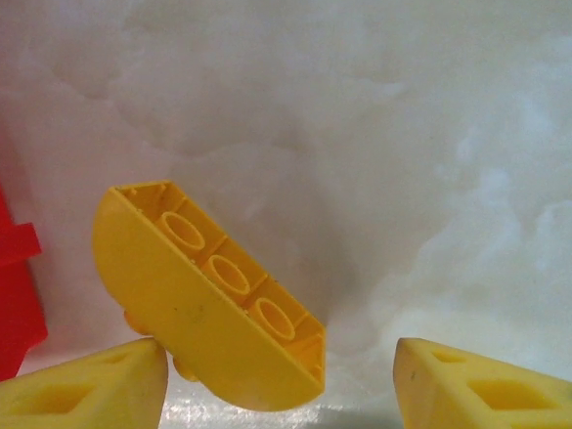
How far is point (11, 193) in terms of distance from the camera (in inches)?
4.66

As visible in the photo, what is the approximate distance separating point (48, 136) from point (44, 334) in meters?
0.06

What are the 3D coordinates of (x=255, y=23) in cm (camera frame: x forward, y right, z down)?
(10.4, -0.8, -5.2)

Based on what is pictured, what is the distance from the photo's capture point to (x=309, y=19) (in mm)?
102

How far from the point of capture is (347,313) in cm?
11.2

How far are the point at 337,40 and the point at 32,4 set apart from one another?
8.9 centimetres

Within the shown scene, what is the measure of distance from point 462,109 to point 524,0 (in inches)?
1.17

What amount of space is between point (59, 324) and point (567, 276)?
0.500 ft

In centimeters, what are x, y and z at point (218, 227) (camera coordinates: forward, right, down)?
(11.0, -1.9, 0.4)

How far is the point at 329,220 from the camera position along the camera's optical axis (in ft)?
0.36

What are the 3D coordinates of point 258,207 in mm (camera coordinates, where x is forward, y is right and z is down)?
(111, -8, -2)

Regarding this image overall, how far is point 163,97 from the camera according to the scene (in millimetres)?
109

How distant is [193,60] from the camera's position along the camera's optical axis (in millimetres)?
107

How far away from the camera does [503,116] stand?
100mm

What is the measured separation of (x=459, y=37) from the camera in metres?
0.10

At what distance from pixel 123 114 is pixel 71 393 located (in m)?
0.07

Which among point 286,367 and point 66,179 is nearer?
point 286,367

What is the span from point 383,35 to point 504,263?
6.9 cm

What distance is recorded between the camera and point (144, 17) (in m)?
0.11
